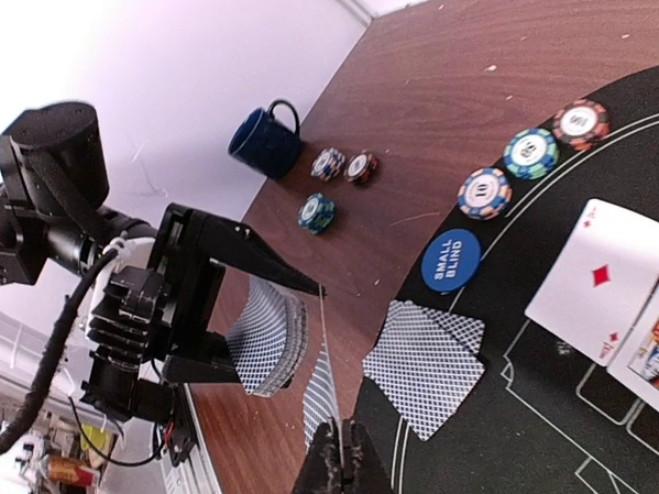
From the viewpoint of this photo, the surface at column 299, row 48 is 63.1 cm away.
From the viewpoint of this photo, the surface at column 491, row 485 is 16.4 cm away.
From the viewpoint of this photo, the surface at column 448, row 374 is 21.8 cm away.
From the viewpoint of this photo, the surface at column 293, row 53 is 62.9 cm away.
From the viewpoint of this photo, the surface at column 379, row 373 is 26.0 cm away.
